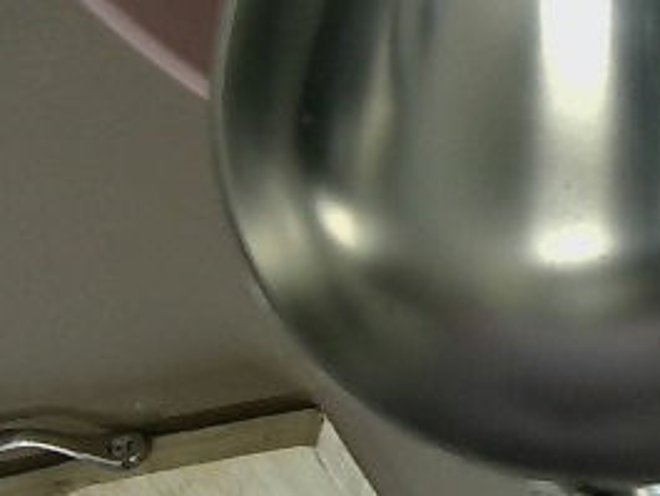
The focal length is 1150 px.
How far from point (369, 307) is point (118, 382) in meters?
0.259

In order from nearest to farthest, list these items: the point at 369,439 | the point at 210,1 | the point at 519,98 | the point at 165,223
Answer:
the point at 519,98
the point at 210,1
the point at 165,223
the point at 369,439

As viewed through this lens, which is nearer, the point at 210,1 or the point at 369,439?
the point at 210,1

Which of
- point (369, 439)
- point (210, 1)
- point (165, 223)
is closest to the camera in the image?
point (210, 1)

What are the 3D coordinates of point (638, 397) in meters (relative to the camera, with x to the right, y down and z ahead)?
(0.033, 0.016, 0.121)

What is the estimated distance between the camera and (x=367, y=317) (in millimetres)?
129

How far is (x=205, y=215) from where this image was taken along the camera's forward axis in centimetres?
32.4

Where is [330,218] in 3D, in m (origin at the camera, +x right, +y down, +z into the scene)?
(0.000, -0.003, 0.128)

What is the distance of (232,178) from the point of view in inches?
5.37

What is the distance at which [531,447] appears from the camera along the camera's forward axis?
126mm

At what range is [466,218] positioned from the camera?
121 millimetres

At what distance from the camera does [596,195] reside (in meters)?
0.118

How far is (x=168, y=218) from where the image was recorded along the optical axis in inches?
12.85

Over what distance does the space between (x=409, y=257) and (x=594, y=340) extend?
0.071ft

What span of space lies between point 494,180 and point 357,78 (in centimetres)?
1.8

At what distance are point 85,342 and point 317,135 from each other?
0.252 meters

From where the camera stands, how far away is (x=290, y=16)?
0.127 meters

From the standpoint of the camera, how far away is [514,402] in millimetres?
125

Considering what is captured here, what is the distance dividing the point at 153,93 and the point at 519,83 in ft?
0.633

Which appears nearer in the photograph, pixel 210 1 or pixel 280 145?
pixel 280 145

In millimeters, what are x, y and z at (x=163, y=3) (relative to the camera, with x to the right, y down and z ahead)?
(-24, -36, 177)

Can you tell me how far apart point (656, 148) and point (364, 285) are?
0.035 m

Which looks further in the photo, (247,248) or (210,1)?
(210,1)
